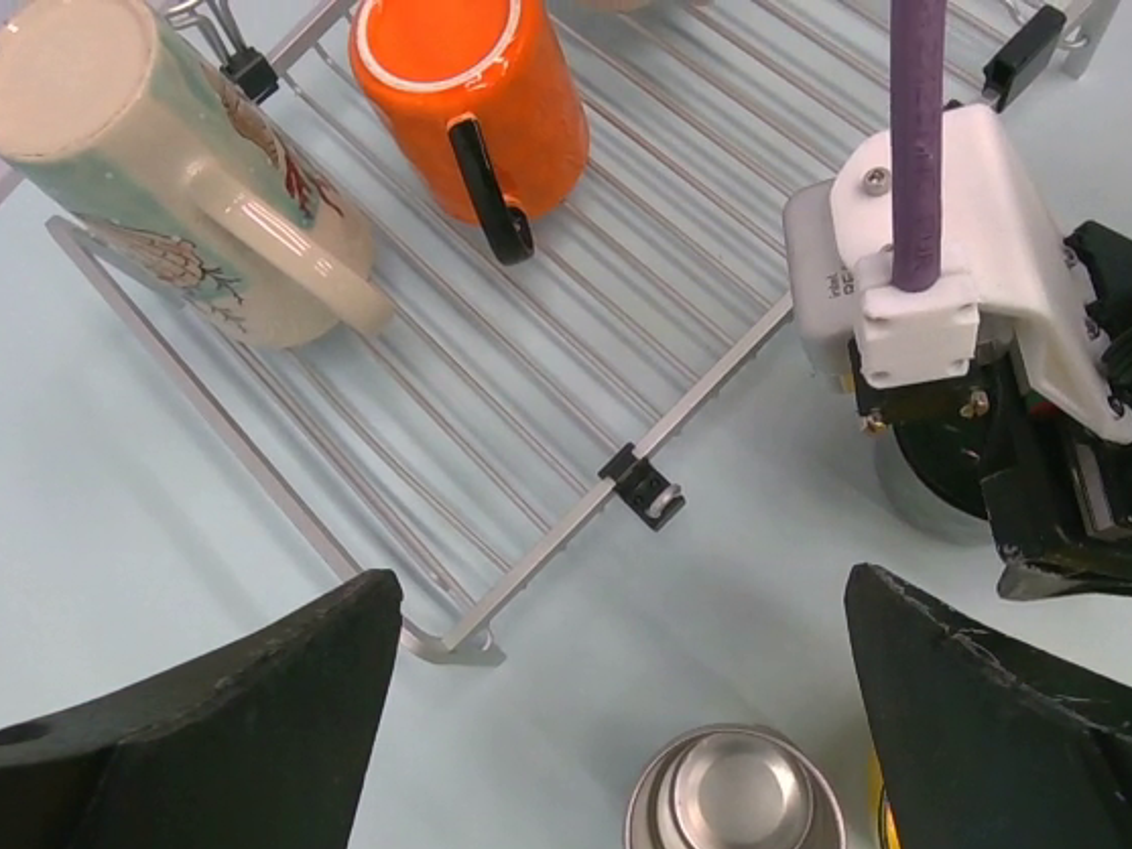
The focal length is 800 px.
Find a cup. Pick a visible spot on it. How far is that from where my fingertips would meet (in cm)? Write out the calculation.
Where the fingertips would meet: at (621, 588), depth ~ 14.9 cm
Cup: at (98, 102), depth ~ 26.4 cm
Forward = object depth - fingertip depth = 26.4 - 14.9 = 11.5 cm
Right of the fingertips ~ -17.7 cm
Down from the fingertips ~ -14.9 cm
Straight-line distance = sqrt(forward**2 + right**2 + down**2) = sqrt(11.5**2 + (-17.7)**2 + (-14.9)**2) = 25.8 cm
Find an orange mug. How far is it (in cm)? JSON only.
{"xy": [468, 82], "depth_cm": 30.6}
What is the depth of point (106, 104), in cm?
26.4
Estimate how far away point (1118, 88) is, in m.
0.386
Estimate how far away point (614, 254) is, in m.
0.418
